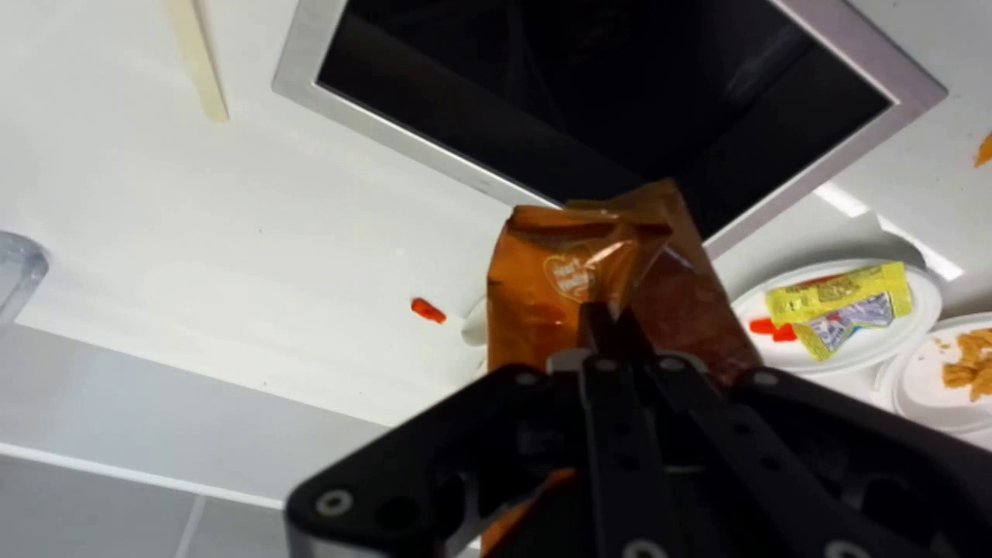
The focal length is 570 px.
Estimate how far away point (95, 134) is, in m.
0.326
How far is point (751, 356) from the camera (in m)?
0.149
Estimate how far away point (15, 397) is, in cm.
46.3
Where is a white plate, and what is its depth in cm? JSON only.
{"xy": [883, 342], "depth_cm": 42.3}
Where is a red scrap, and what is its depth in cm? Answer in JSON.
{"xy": [428, 310], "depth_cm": 43.7}
